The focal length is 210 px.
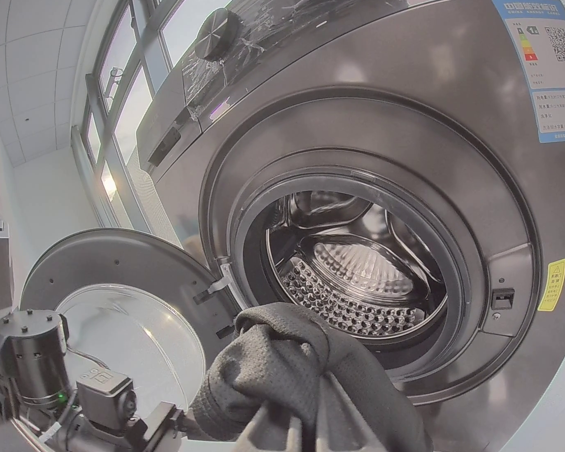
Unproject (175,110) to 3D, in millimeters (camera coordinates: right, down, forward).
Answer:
(-145, -159, 263)

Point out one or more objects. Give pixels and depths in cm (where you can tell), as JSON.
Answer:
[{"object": "bare steel drum", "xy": [359, 276], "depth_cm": 55.2}, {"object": "dark cloth", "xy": [277, 360]}]

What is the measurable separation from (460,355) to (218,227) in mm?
376

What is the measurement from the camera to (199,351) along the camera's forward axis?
33.2 cm

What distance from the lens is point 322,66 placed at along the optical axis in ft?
0.505

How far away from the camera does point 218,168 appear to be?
0.903ft

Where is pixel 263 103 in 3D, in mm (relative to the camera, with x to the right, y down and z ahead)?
(-20, -120, 197)

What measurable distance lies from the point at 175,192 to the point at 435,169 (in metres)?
0.371

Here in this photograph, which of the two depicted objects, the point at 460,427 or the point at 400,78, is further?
the point at 460,427

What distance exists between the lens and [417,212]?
0.160 m

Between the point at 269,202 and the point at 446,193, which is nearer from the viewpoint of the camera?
the point at 446,193

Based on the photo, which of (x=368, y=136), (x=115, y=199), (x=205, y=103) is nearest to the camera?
(x=368, y=136)

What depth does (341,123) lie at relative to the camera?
173 mm

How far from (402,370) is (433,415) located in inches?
5.28

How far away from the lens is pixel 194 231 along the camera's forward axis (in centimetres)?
37.1

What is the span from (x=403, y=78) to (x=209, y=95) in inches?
7.88

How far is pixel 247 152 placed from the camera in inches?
9.60

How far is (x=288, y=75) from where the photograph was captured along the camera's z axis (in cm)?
17.2
